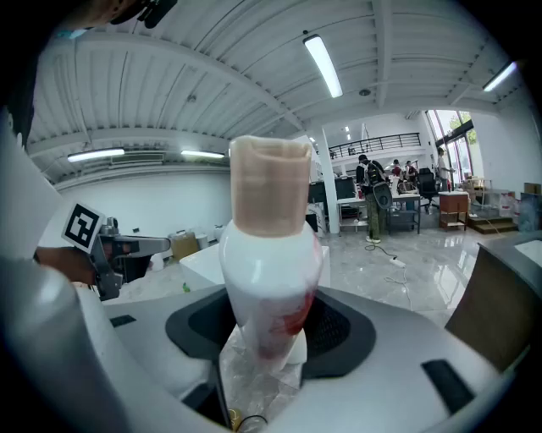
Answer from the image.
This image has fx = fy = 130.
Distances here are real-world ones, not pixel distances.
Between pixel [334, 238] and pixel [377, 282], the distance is 167 centimeters.
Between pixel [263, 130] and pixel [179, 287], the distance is 389 centimeters.
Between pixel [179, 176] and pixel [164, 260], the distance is 252 centimeters.
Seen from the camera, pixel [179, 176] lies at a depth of 328 centimeters.
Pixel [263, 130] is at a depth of 293 centimeters.
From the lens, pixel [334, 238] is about 271 centimeters away.
